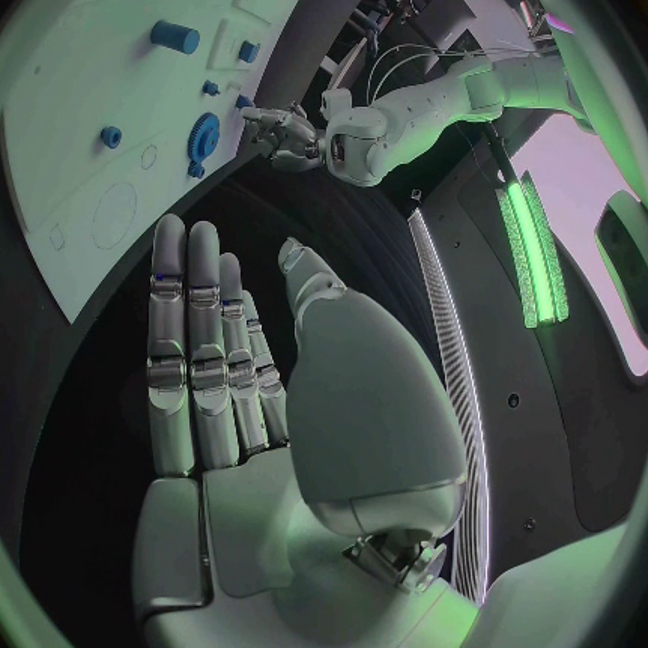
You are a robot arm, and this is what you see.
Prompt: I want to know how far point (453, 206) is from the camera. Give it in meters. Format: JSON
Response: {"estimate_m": 2.10}

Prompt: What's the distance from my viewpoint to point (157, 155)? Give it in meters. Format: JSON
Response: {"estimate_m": 0.15}

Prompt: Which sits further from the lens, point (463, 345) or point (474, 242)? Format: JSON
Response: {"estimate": "point (474, 242)"}

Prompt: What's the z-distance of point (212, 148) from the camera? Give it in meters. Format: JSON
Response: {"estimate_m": 0.23}

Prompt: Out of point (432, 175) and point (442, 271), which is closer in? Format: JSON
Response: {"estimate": "point (442, 271)"}

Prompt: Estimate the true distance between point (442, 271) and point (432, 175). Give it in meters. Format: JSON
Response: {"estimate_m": 1.38}

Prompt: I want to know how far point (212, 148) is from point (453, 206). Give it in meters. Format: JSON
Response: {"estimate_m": 2.76}

